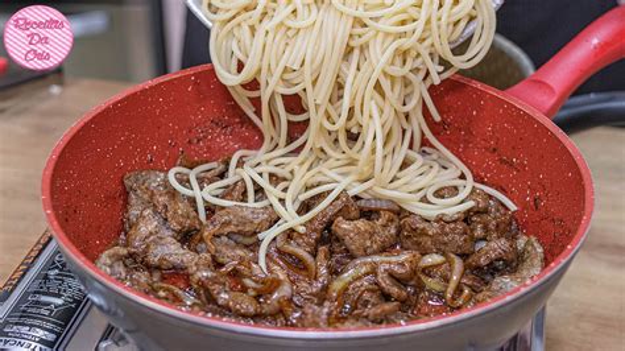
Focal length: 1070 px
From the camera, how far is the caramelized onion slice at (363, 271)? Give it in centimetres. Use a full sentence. From the lens, the caramelized onion slice at (363, 271) is about 48.0cm away.
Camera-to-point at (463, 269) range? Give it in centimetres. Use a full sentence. The estimated depth of the point at (463, 269) from the camera is 48.7cm.
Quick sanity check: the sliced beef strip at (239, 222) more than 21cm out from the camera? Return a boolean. True
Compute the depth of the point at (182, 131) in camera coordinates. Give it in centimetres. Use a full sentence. The distance between the lens and the point at (182, 131) is 55.9cm.
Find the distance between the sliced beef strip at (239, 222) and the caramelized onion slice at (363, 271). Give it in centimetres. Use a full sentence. The 3D distance between the sliced beef strip at (239, 222) and the caramelized onion slice at (363, 271) comes to 6.7cm.
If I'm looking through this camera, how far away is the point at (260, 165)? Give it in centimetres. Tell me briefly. The point at (260, 165) sits 55.0cm from the camera.
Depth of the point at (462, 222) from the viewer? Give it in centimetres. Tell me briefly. The point at (462, 222) appears at a camera distance of 51.7cm.
